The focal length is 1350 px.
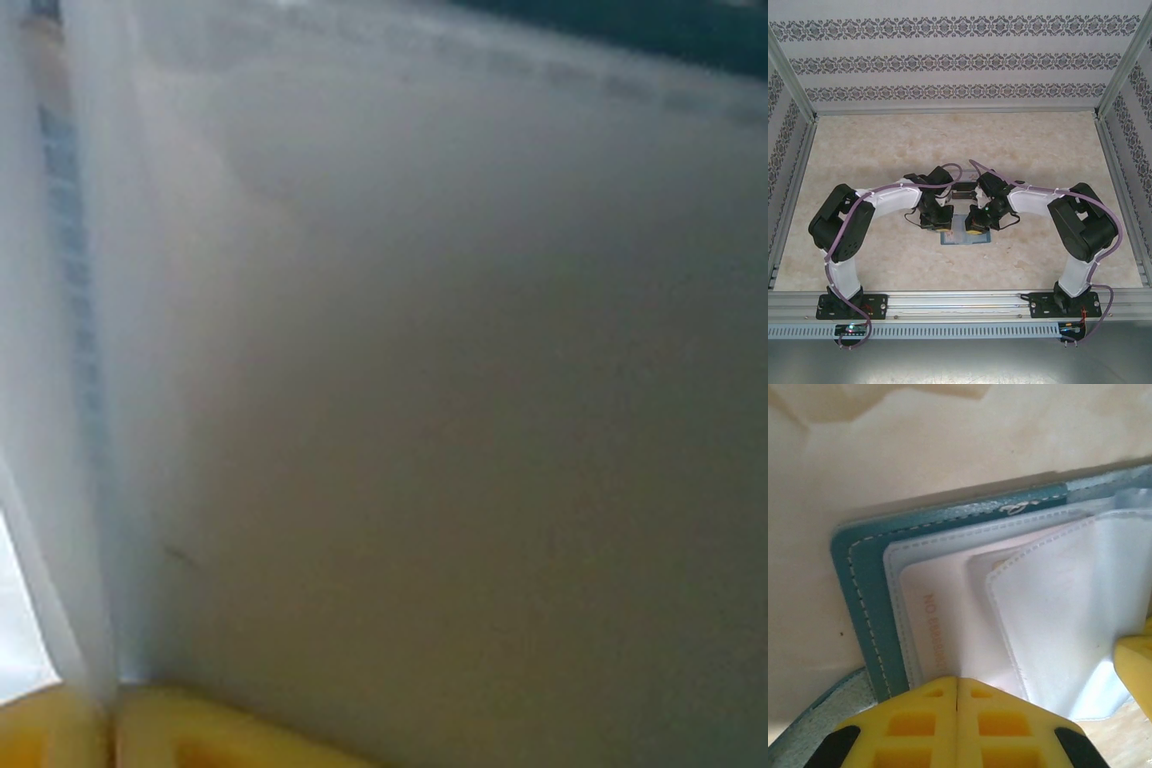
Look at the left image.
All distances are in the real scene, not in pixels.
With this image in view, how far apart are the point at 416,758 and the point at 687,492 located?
27 millimetres

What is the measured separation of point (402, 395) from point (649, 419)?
0.039 ft

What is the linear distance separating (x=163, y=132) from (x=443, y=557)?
0.026 metres

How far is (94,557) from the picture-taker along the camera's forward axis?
84 millimetres

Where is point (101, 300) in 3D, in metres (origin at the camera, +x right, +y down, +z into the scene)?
(-0.016, -0.005, 0.074)

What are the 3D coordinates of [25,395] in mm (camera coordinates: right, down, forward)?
(-21, 1, 78)

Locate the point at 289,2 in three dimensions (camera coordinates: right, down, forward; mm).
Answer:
(-4, -17, 60)

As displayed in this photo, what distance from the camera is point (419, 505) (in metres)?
0.072

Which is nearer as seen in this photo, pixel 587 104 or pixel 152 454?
pixel 587 104

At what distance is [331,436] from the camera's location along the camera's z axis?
72 mm

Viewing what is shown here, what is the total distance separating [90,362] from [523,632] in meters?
0.028

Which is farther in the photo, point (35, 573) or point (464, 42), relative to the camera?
point (35, 573)

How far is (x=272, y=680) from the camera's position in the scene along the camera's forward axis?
0.084 m

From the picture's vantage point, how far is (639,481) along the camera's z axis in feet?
0.215

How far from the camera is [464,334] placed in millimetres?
65

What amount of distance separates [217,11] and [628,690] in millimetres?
39

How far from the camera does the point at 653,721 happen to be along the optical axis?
73mm

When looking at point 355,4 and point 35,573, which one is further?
point 35,573

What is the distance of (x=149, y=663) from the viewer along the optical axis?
88 mm

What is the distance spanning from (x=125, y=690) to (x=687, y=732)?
0.116 feet

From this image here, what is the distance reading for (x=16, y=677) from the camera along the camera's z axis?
0.303 feet
